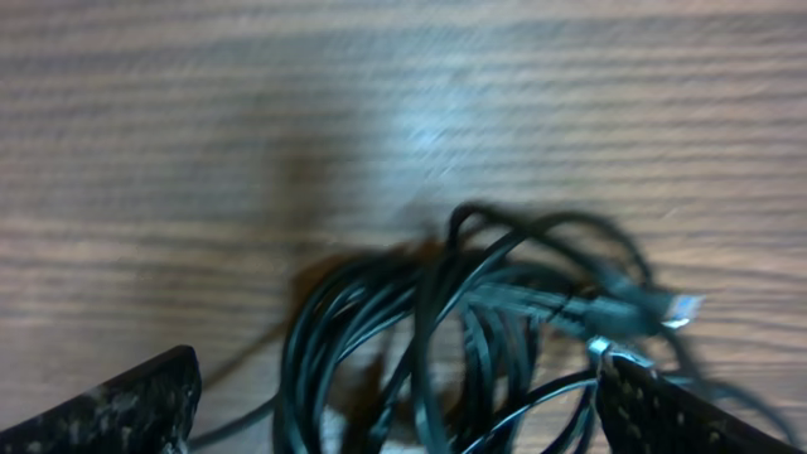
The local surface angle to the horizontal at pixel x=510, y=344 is 2°.
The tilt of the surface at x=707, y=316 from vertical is 90°.
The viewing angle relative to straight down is 11°.
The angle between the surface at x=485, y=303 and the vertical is 63°.
